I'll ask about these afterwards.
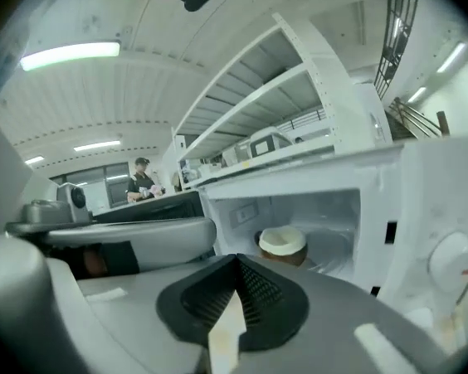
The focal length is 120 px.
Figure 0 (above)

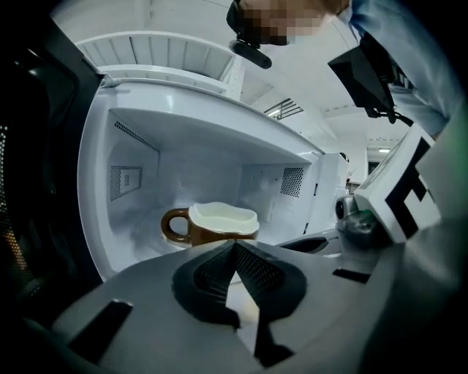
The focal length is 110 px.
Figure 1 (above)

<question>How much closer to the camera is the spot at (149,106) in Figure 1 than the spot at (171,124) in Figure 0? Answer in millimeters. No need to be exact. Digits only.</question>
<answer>3084</answer>
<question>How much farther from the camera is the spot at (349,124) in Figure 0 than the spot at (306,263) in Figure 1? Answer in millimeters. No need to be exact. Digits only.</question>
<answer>338</answer>
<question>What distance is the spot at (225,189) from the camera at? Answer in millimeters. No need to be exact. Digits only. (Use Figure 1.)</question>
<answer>389</answer>
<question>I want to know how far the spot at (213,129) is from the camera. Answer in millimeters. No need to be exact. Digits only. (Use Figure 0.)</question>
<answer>1075</answer>
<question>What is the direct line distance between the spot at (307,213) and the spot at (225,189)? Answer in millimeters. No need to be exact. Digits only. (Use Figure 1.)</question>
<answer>269</answer>
